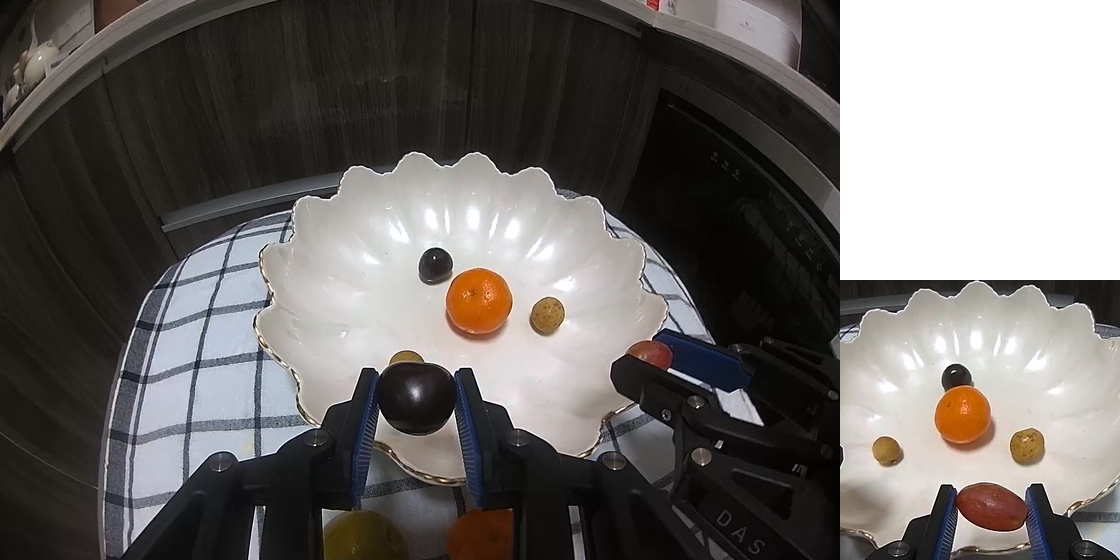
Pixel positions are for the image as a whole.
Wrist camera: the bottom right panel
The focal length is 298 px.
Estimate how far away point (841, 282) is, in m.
0.55
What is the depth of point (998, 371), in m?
0.31
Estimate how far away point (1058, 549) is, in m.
0.07
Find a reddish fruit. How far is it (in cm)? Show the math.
Pixel: (990, 506)
Endpoints: (985, 529), (997, 484)
Span in pixels = √((997 − 985)² + (529 − 484)²) = 47 px
Real span ≈ 1.8 cm
Depth = focal length × real span / span in pixels = 298 × 1.8 / 47 = 11.4 cm
